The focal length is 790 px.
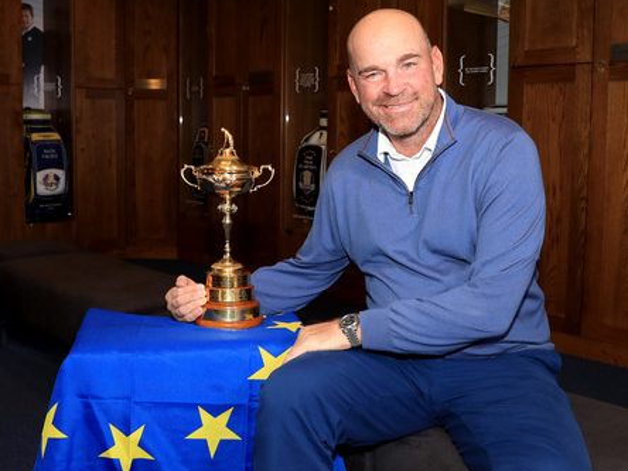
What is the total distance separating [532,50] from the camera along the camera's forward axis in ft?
12.5

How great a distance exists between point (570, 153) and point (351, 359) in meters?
2.57

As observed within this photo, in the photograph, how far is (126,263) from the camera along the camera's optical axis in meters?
3.83

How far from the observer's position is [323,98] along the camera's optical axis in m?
5.52

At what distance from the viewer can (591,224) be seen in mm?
3693

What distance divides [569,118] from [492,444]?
106 inches

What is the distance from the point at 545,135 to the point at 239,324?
99.8 inches

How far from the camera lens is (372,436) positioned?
1.54 metres

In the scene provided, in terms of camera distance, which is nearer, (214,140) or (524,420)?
(524,420)

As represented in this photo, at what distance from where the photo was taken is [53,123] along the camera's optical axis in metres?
6.60

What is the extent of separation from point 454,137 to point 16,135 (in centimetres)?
490

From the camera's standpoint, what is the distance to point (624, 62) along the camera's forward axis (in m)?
3.50

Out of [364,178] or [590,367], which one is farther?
[590,367]

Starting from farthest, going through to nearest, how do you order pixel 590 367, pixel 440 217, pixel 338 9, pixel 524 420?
pixel 338 9 > pixel 590 367 > pixel 440 217 > pixel 524 420

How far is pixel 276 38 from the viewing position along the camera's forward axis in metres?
5.45

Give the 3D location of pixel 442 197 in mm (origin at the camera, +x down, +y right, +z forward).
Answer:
(-82, 273, 1673)

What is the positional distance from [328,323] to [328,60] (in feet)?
11.6

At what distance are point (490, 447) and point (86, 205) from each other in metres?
5.50

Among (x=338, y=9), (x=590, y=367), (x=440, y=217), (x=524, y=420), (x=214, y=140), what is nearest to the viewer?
(x=524, y=420)

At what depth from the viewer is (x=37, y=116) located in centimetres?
624

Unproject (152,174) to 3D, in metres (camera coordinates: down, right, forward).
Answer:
(-0.51, -1.35, 6.63)

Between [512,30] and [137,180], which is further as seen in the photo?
[137,180]

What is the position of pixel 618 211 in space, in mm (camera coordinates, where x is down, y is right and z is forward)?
(-111, 1405, 3582)
